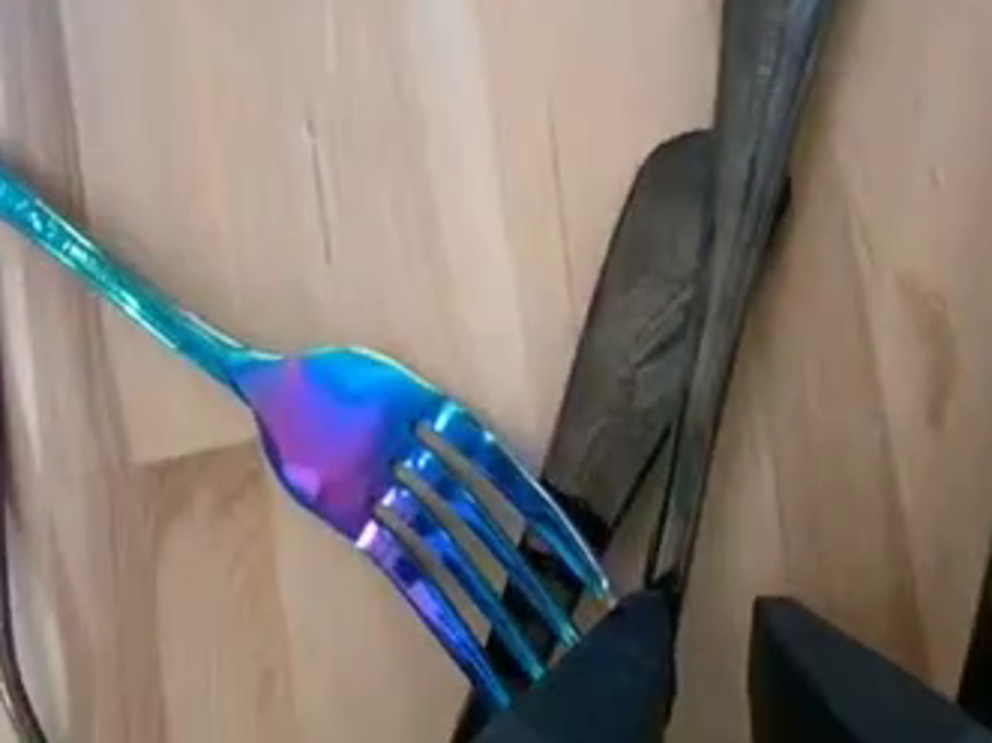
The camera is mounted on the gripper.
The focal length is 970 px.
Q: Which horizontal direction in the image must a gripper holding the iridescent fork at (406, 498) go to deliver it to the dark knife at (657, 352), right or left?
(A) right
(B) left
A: A
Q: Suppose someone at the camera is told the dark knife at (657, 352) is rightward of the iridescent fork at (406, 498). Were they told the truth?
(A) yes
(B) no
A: A
